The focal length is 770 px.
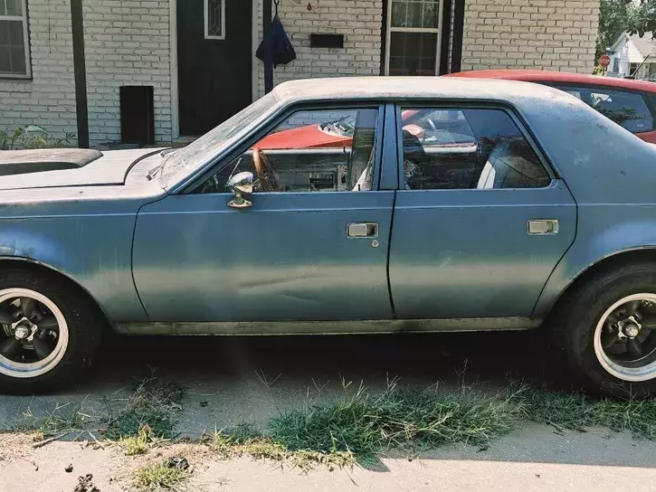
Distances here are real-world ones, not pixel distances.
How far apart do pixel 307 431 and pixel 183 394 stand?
789 millimetres

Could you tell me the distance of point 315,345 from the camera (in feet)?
15.6

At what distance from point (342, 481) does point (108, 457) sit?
3.48 ft

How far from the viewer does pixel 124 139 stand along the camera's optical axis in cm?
1067

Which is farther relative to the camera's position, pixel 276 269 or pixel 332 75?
pixel 332 75

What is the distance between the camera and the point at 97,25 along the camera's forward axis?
10588 millimetres

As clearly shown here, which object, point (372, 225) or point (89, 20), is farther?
point (89, 20)

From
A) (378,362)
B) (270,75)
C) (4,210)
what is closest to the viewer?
(4,210)

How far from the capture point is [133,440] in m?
3.53

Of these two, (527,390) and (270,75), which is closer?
(527,390)

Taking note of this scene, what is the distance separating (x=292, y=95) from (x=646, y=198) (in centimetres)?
187

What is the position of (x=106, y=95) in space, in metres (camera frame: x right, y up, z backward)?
(-3.13, 2.13, -10.82)

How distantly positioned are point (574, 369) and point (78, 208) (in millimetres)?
2615

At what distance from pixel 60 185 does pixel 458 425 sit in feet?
7.76

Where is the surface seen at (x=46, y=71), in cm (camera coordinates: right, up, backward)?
(-391, 242, -1066)

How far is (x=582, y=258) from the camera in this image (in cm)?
383

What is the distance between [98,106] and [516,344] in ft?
26.0

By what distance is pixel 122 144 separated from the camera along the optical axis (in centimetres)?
1049

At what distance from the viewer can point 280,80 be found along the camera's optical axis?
10913 mm

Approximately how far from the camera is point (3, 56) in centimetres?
1068

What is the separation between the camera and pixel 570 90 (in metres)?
6.42

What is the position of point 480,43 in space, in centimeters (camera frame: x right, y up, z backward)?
(217, 287, -1083)

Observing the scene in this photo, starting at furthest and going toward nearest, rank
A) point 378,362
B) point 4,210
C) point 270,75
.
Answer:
point 270,75
point 378,362
point 4,210
